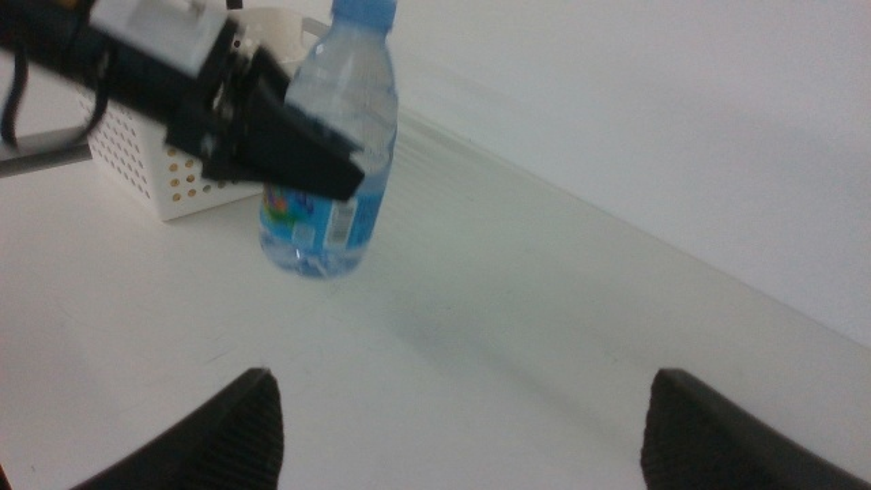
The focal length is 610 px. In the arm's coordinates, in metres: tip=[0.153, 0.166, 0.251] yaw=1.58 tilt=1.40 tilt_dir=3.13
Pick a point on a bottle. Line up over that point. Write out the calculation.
Bottle: at (343, 98)
Going straight down, the gripper lands: below the image
Gap right in the image ≈ -0.053 m
Gap up in the image ≈ 0.215 m
Image right, in the arm's axes = (cos(yaw), sin(yaw)) = (cos(1.58), sin(1.58)) = (-0.009, 1.000)
Image up, in the arm's axes = (-sin(yaw), cos(yaw)) = (-1.000, -0.009)
Move = gap right × image right + gap up × image up = -0.053 × (-0.009, 1.000) + 0.215 × (-1.000, -0.009) = (-0.215, -0.055) m
Target = tip + move = (0.153, 0.166) + (-0.215, -0.055) = (-0.062, 0.111) m
Distance to move = √((-0.215)² + (-0.055)²) = 0.222 m
Lined up before moving (within 0.02 m)? 0.222 ≥ 0.02, so no
